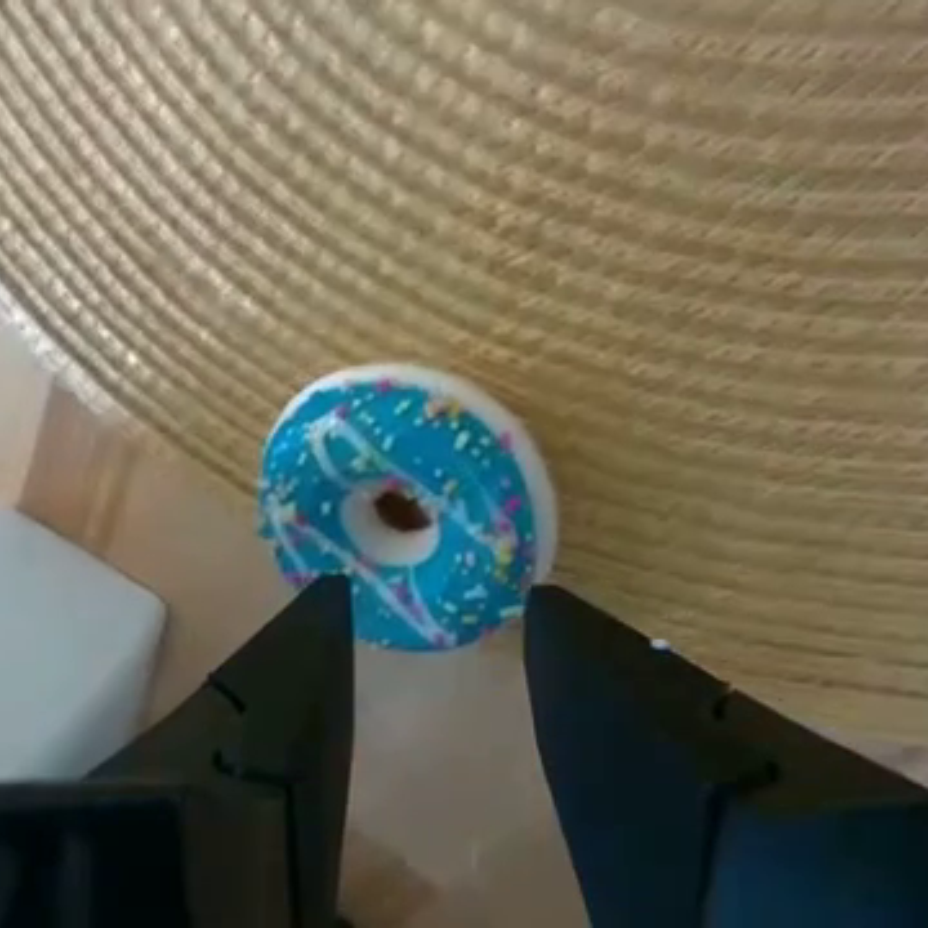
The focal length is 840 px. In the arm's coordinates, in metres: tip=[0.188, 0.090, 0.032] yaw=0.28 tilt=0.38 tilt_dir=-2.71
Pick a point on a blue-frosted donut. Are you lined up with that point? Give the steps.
Blue-frosted donut: at (398, 506)
Going straight down, the gripper lands at: (479, 569)
Offset right in the image: about -0.015 m
Offset up in the image: about 0.005 m
Image right, in the arm's axes = (cos(yaw), sin(yaw)) = (cos(0.28), sin(0.28)) = (0.961, 0.276)
Image up, in the arm's axes = (-sin(yaw), cos(yaw)) = (-0.276, 0.961)
Move = offset right * image right + offset up * image up = -0.015 * (0.961, 0.276) + 0.005 * (-0.276, 0.961) = (-0.016, 0.001) m
Target = tip + move = (0.188, 0.090) + (-0.016, 0.001) = (0.172, 0.091) m
Distance to move = sqrt((-0.016)^2 + 0.001^2) = 0.016 m
Lined up (within 0.02 m)? 0.016 < 0.02, so yes
